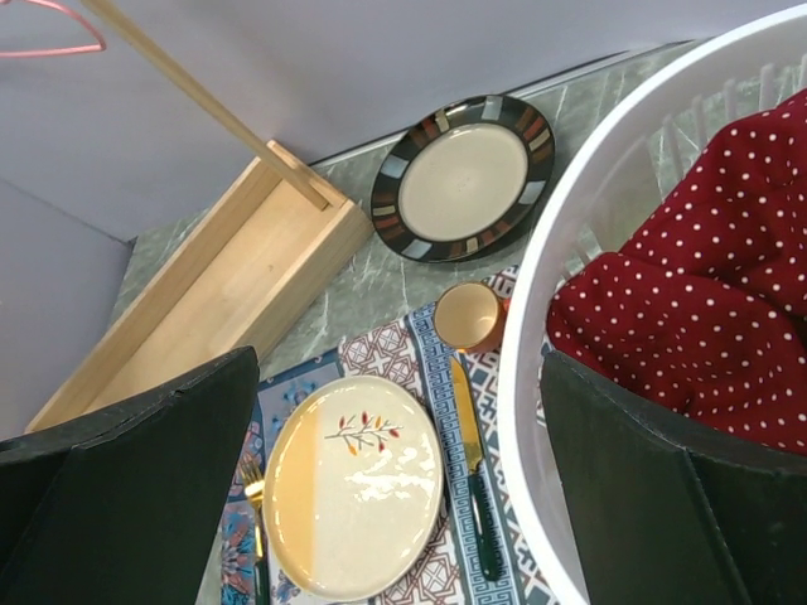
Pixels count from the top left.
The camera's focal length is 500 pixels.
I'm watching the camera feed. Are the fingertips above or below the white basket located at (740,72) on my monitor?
below
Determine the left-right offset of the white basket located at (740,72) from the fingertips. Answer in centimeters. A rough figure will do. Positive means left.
-22
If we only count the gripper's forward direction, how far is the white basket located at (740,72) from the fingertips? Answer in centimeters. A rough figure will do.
24
